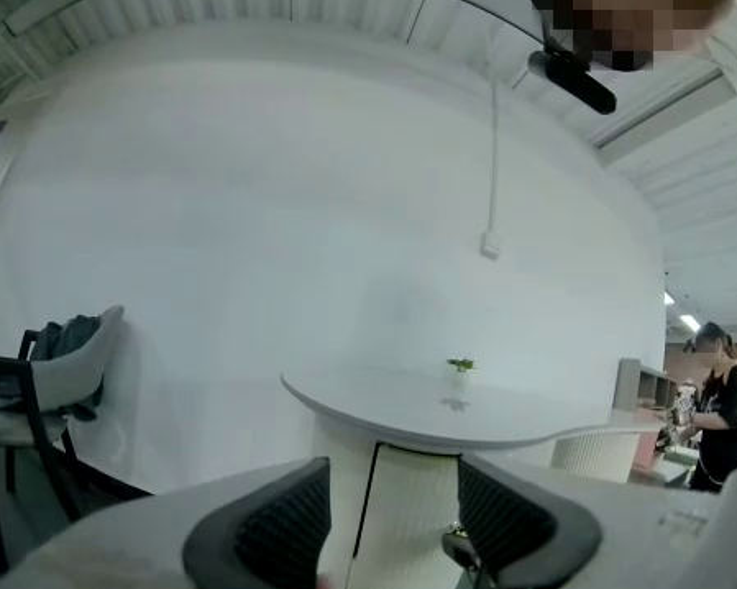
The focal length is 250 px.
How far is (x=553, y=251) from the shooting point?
1.01 metres

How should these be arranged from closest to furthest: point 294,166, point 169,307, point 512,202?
point 169,307
point 294,166
point 512,202

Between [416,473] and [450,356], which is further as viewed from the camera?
[450,356]

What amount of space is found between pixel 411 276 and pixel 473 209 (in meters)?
0.42

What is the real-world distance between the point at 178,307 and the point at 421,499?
2.869 ft

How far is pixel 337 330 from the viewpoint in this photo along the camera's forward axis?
2.594ft

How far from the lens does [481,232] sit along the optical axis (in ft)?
3.12

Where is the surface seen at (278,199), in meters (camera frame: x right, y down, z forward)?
(-0.316, -0.338, 0.838)

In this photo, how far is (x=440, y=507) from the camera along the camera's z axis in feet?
0.81

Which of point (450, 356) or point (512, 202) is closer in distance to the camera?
point (450, 356)

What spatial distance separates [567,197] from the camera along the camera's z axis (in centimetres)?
110.9

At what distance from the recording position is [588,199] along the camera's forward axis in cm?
115.5

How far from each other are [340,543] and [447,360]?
2.177 ft

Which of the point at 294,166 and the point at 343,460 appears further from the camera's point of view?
the point at 294,166

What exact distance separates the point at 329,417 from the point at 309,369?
53.4 centimetres

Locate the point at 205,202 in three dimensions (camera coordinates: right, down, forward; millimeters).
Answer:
(-576, -339, 796)

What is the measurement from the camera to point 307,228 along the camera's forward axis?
0.84 meters

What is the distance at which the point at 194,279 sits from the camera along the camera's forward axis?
0.75 metres

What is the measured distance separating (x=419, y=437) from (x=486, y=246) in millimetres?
889

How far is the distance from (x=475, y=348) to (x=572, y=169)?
1.32 meters

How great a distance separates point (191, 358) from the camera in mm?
699

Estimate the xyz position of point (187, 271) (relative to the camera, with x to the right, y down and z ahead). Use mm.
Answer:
(-606, -92, 747)

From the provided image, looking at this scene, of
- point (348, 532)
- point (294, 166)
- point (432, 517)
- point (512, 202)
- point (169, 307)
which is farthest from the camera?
point (512, 202)
